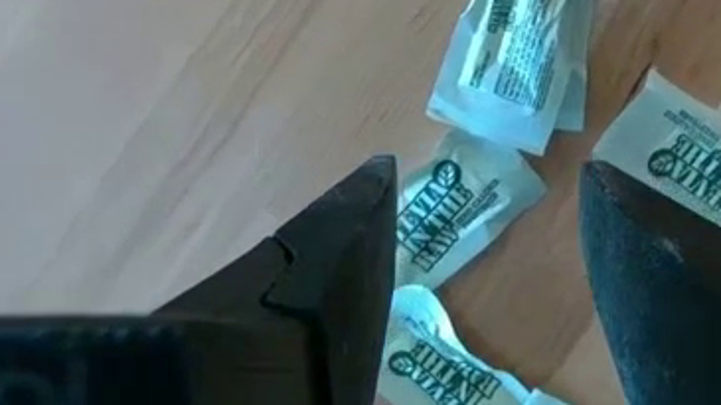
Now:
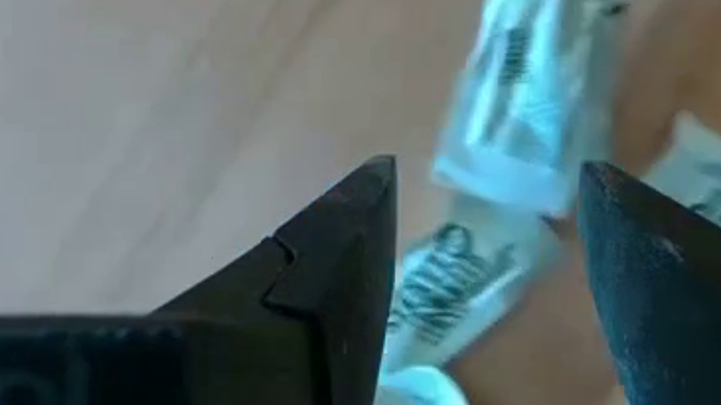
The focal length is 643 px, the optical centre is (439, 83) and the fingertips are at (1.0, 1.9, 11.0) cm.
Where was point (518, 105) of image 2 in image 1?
[503, 51]
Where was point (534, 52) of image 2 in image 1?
[518, 6]
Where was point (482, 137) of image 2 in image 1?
[472, 78]
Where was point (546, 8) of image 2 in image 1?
out of view
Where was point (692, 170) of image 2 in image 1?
[660, 118]
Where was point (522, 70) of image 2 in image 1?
[508, 20]
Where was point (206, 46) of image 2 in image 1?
[231, 16]
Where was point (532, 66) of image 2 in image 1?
[516, 17]
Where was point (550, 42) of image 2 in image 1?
out of view
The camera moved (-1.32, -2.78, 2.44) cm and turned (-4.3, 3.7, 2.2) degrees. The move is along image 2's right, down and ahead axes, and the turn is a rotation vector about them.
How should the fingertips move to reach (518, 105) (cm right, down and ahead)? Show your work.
Same point in image 1: (503, 51)
Lens distortion: small
With the camera's turn undone = (503, 51) rotated by (4.3, -3.7, -2.2) degrees = (459, 1)
Disparity in y = 1 - 105 = -104 px
Pixels from centre = 1 - 83 = -82 px
Depth = (focal length · move down - pixels from centre · move ahead) / disparity = (643 · (-2.78) - (-82) · 2.44) / (-104) = (-1787.54 - (-200.08)) / (-104) = -1587.46 / (-104) = 15.3 cm
Right of the camera = (x - centre x) · depth / focal length = (518 - 439) · 15.3 / 643 = 1.9 cm
Down from the camera = (y - centre y) · depth / focal length = (105 - 83) · 15.3 / 643 = 0.5 cm
Offset = (right, down, depth) - fingertips = (1.9, 0.5, 15.3) - (1.0, 1.9, 11.0) = (0.9, -1.4, 4.3) cm
If I closed now, would that point be between the fingertips? no
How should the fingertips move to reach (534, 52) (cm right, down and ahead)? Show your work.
Same point in image 1: (518, 6)
Lens distortion: small
With the camera's turn undone = (518, 6) rotated by (4.3, -3.7, -2.2) degrees = (473, -45)
Disparity in y = -45 - 52 = -97 px
Pixels from centre = -45 - 83 = -128 px
Depth = (focal length · move down - pixels from centre · move ahead) / disparity = (643 · (-2.78) - (-128) · 2.44) / (-97) = (-1787.54 - (-312.32)) / (-97) = -1475.22 / (-97) = 15.2 cm
Right of the camera = (x - centre x) · depth / focal length = (534 - 439) · 15.2 / 643 = 2.2 cm
Down from the camera = (y - centre y) · depth / focal length = (52 - 83) · 15.2 / 643 = -0.7 cm
Offset = (right, down, depth) - fingertips = (2.2, -0.7, 15.2) - (1.0, 1.9, 11.0) = (1.2, -2.6, 4.2) cm
If I closed now, would that point be between the fingertips? no
